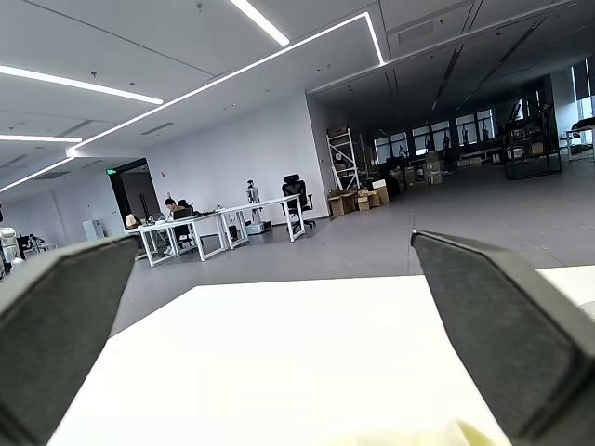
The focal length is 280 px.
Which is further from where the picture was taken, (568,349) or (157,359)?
(157,359)

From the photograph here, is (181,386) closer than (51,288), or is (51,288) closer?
(51,288)

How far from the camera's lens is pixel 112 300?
0.083m

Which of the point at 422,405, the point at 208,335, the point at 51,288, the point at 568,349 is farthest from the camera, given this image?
the point at 208,335

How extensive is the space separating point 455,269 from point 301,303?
0.522m

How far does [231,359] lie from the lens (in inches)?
16.08

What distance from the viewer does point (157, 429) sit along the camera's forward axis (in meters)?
0.292

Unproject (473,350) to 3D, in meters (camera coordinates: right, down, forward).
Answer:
(0.044, 0.029, 0.069)

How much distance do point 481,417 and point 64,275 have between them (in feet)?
0.987

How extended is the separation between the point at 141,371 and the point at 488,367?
1.601 ft

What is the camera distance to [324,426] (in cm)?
25.4

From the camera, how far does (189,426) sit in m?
0.289

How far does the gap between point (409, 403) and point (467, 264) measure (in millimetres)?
255

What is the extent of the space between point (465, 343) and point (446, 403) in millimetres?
238

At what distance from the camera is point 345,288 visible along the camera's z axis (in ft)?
2.013

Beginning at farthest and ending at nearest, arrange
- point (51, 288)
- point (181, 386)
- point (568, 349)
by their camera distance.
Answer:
point (181, 386) → point (51, 288) → point (568, 349)

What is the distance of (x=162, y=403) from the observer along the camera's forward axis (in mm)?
337

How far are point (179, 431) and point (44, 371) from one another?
0.286 meters

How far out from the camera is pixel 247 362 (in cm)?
39.0

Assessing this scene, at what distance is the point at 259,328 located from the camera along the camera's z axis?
49.5 cm

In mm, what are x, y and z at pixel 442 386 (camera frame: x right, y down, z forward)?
(144, 149, 276)

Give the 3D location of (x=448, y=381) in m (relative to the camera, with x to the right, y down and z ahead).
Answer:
(0.152, 0.146, 0.280)

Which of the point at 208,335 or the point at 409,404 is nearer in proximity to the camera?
the point at 409,404
